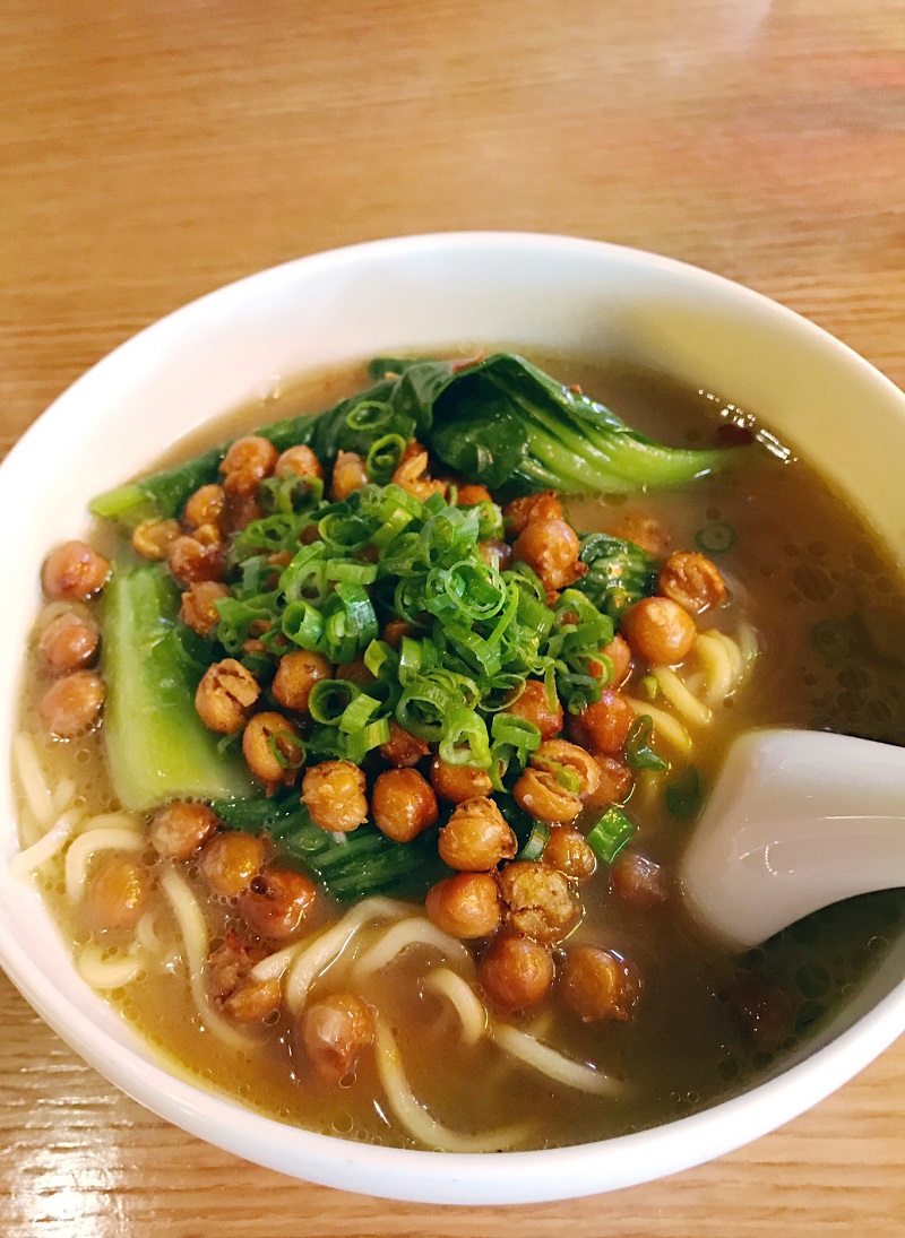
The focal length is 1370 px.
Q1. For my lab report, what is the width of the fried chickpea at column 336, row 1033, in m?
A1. 0.012

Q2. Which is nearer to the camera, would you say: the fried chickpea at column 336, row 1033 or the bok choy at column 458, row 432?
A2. fried chickpea

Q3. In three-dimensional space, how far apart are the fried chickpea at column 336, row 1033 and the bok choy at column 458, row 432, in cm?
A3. 11.8

